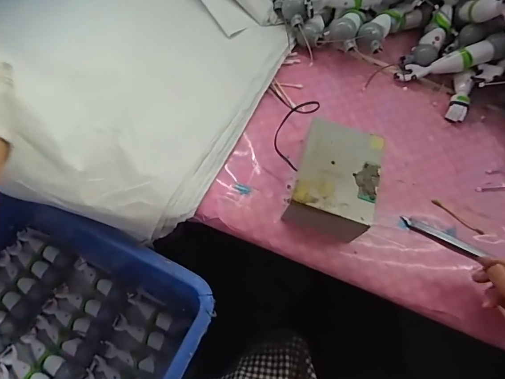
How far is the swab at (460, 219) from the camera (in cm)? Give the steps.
Edges: (431, 199), (483, 234)
Physical size ≈ 8.1 cm
Size in pixels = sqrt((483 - 431)^2 + (234 - 199)^2) = 63 px
Focal length ≈ 350 px
Depth = focal length * physical size / size in pixels = 350 * 8.1 / 63 = 45.0 cm
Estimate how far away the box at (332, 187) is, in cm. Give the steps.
Edges: (352, 128), (321, 232)
Physical size ≈ 13.4 cm
Size in pixels = sqrt((352 - 321)^2 + (232 - 128)^2) = 109 px
Depth = focal length * physical size / size in pixels = 350 * 13.4 / 109 = 43.0 cm
